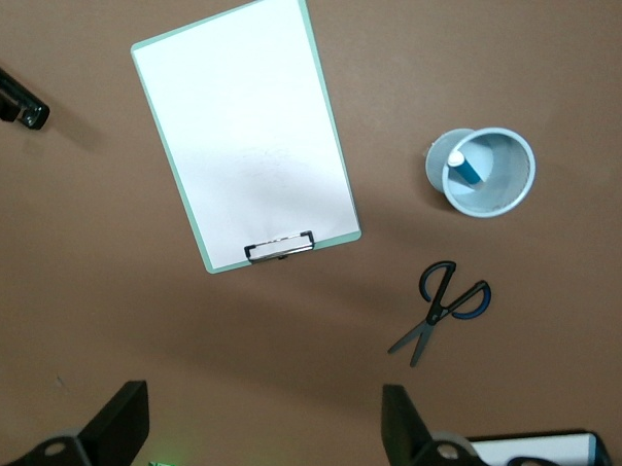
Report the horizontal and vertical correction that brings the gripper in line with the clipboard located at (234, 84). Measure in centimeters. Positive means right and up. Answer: (-6.1, 22.3)
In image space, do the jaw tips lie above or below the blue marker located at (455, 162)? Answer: below
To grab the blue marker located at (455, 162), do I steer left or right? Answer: right
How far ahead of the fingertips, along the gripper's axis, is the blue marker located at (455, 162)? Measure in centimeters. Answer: 23.0
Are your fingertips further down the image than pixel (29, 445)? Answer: no
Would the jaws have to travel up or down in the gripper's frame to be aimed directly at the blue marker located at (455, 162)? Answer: up
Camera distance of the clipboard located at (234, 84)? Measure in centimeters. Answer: 49.1
